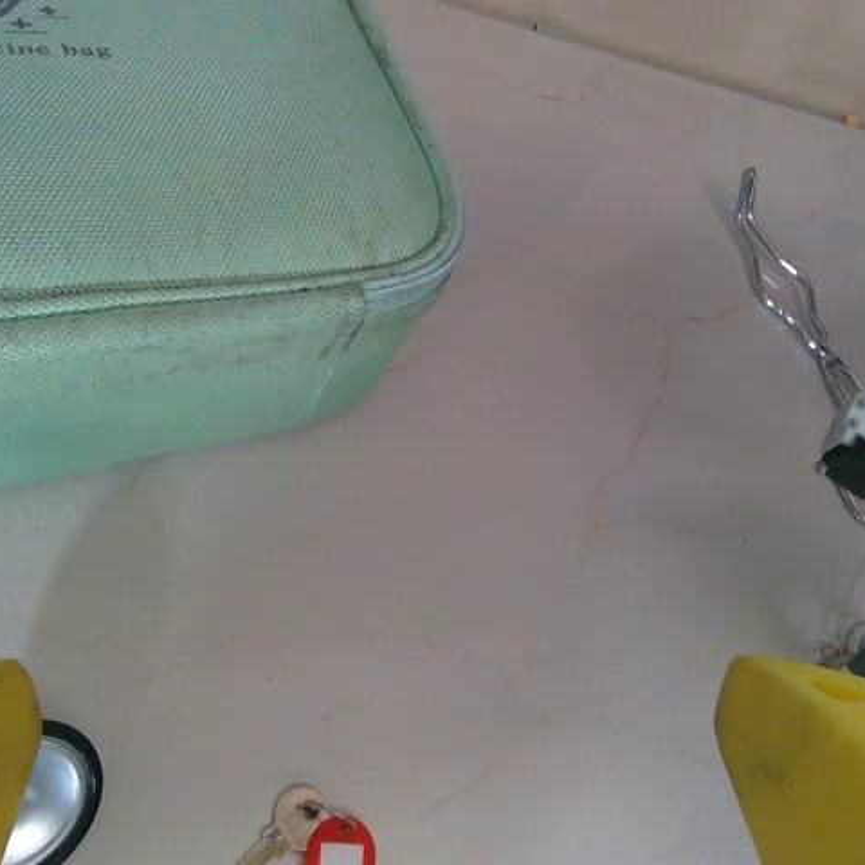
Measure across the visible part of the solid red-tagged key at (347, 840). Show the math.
Actual size ≈ 2.0 cm
Edge pixels: (310, 840), (373, 840)
Size in the image = 373 − 310 = 63 px
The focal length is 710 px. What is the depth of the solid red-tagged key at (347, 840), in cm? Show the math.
Depth = focal length × actual size / size in the image = 710 × 2.0 / 63 = 22.5 cm
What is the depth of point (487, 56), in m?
0.445
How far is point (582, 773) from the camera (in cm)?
25.6
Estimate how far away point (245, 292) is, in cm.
19.7
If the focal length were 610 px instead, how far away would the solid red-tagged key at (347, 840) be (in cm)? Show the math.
Depth = focal length × actual size / size in the image = 610 × 2.0 / 63 = 19.4 cm
